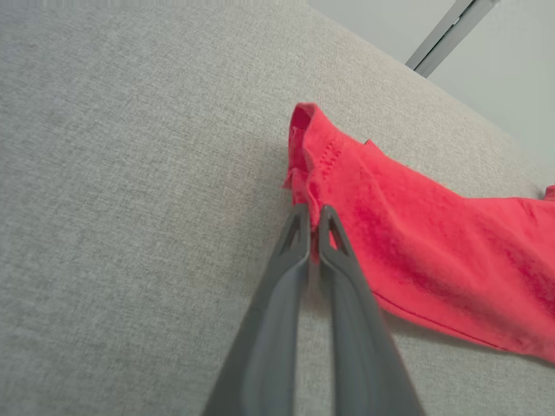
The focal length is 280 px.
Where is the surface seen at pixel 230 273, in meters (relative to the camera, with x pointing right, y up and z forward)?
(-0.022, -0.031, 0.140)

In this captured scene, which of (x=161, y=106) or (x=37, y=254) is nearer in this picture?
(x=37, y=254)

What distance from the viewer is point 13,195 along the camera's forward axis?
12.1 cm

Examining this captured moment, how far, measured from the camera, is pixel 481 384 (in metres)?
0.164

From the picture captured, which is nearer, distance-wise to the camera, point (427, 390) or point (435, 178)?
point (427, 390)

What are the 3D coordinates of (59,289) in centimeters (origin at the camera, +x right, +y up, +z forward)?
(-8.5, -3.2, 11.6)

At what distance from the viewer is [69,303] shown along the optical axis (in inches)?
4.53

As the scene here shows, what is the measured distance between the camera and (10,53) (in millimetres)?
147

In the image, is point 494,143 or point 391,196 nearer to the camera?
point 391,196

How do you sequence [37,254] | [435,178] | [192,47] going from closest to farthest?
[37,254] < [192,47] < [435,178]

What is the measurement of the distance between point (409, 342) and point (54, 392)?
16.6cm

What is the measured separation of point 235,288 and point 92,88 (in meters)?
0.131

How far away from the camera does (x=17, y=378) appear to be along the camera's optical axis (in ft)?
0.338

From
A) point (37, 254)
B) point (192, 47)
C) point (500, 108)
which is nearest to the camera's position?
point (37, 254)

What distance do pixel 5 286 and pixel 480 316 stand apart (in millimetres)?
237

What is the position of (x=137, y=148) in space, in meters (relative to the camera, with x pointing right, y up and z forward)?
(-0.071, 0.030, 0.149)

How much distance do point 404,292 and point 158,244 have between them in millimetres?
130

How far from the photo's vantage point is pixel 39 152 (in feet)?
0.432

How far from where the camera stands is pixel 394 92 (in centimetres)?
28.9

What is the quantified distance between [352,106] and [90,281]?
219 millimetres

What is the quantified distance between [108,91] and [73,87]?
16 mm

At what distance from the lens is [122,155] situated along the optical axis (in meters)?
0.144

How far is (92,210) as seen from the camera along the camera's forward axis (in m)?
0.130
